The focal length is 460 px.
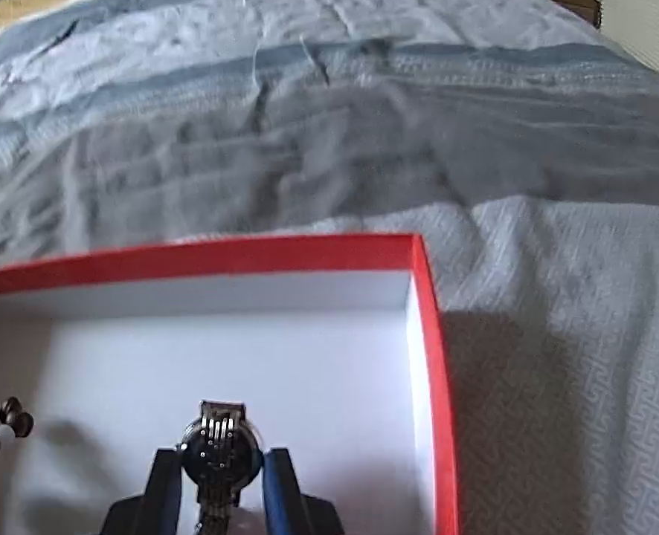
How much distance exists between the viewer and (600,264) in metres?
0.195

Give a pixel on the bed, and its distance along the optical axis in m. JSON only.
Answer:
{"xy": [303, 102], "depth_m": 0.311}

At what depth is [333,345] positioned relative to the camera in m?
0.163

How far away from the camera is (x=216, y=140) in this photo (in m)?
0.282

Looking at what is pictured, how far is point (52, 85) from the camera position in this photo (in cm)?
42.8

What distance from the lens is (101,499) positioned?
12.7 cm

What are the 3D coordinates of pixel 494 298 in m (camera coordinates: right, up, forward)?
(0.069, -0.010, 0.181)

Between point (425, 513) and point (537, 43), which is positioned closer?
point (425, 513)

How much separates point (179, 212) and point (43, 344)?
0.098m

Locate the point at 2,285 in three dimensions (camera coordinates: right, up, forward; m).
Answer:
(-0.135, -0.003, 0.156)

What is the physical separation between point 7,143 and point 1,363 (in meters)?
0.287

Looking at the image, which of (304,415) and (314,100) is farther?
(314,100)

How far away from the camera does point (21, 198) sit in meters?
0.265

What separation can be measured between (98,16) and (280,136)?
0.659m

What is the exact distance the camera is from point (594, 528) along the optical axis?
11.5 centimetres

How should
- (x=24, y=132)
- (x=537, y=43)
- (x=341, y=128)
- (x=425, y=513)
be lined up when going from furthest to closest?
(x=537, y=43) → (x=24, y=132) → (x=341, y=128) → (x=425, y=513)

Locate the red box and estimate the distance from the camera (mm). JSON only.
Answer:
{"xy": [434, 362], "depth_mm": 122}

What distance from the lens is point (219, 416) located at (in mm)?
114

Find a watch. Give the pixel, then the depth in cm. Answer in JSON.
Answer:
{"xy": [218, 459], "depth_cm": 11.0}
